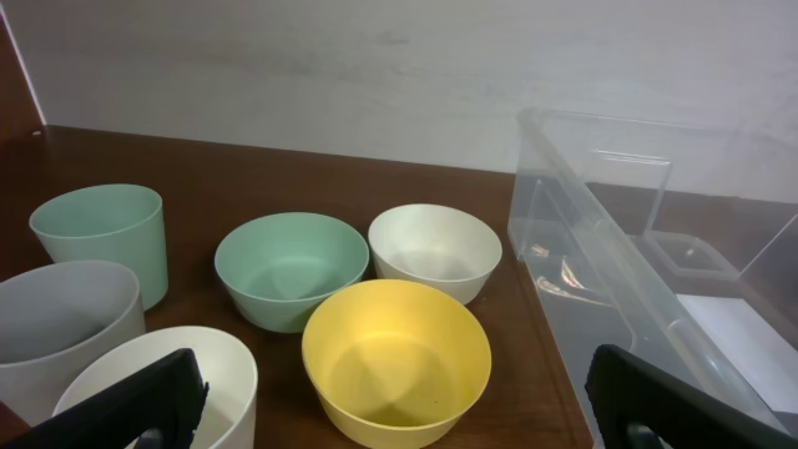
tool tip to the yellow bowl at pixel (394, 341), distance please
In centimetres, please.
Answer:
The yellow bowl at pixel (394, 341) is 21.9 centimetres away.
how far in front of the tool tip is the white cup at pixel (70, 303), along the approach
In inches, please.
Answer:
4.8 inches ahead.
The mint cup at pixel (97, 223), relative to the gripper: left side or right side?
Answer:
That's left.
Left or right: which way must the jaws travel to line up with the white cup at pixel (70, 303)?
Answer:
Going by the photo, left.
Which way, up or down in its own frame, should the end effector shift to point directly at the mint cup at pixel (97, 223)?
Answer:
For pointing at the mint cup at pixel (97, 223), the required vertical shift in gripper coordinates is down.
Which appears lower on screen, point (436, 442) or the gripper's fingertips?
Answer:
Point (436, 442) is lower in the image.
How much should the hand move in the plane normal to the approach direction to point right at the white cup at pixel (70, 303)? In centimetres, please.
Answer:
In the tool frame, pointing the fingers straight at the white cup at pixel (70, 303) calls for a shift of 19.6 centimetres to the left and 7.5 centimetres down.
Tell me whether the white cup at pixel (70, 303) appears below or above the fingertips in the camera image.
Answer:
In the camera image, the white cup at pixel (70, 303) is above the fingertips.
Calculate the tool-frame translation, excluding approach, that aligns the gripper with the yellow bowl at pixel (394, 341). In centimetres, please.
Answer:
Aligning the claw with the yellow bowl at pixel (394, 341) in the end effector's frame takes 0.4 centimetres to the left and 14.2 centimetres down.
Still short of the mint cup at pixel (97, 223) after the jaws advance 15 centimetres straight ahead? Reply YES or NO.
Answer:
YES
